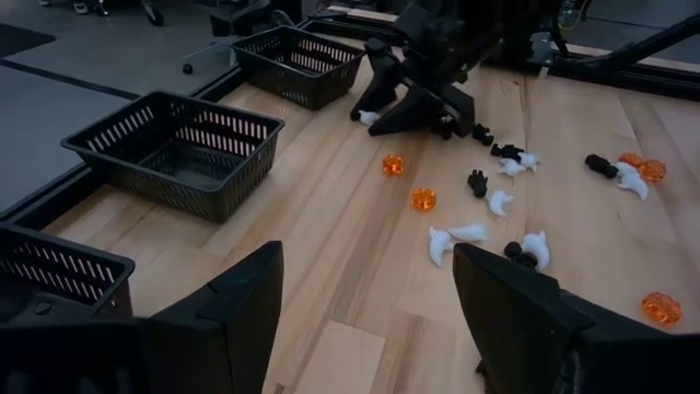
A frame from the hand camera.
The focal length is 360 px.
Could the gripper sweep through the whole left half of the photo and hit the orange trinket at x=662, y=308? No.
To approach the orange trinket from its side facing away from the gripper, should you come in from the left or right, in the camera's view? Right.
